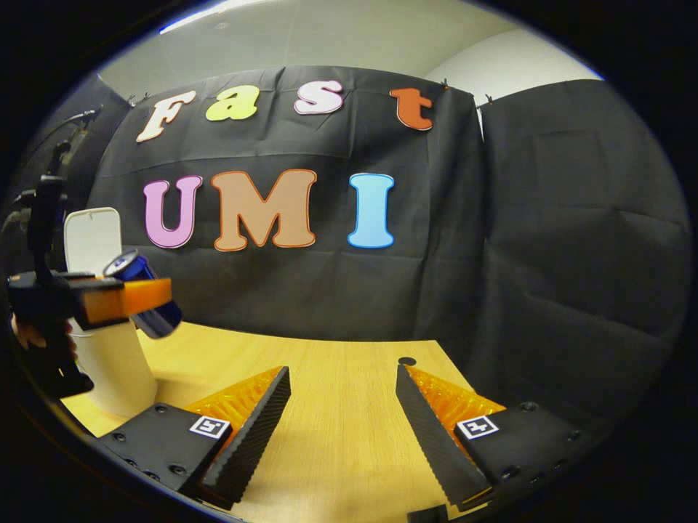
<question>In this picture, how far from the camera is pixel 352,259, in inches?</question>
<answer>Close to 30.7in.</answer>
<question>please estimate depth for pixel 412,222
I need it in inches.</question>
<answer>Its depth is about 31.0in.</answer>
<question>For this image, determine the depth of pixel 161,349. I need it in inches.</question>
<answer>It's roughly 19.9in from the lens.</answer>
<question>What's the distance from my viewpoint to pixel 515,322, in inches?</question>
<answer>Depth: 25.9in.</answer>
<question>Report the depth value at pixel 376,390. I need it in inches.</question>
<answer>It's 17.9in away.</answer>
<question>Need depth of pixel 302,276 from the camera. I need it in inches.</question>
<answer>Its depth is about 30.3in.</answer>
<question>I'd like the distance from the camera to pixel 457,282. I need it in inches.</question>
<answer>That's 32.2in.</answer>
